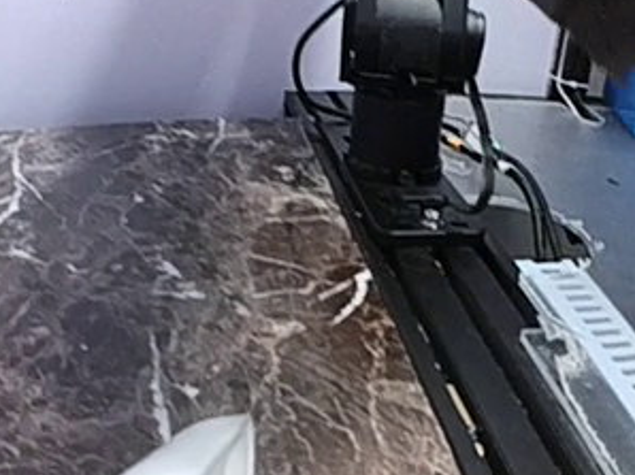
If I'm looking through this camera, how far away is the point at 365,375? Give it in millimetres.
321 mm
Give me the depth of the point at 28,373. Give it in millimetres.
307 mm
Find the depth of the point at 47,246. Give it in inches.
16.2 in
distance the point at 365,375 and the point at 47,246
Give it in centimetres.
20.9 cm
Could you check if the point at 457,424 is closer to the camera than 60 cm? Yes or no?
yes
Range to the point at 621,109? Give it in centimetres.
69.5 cm
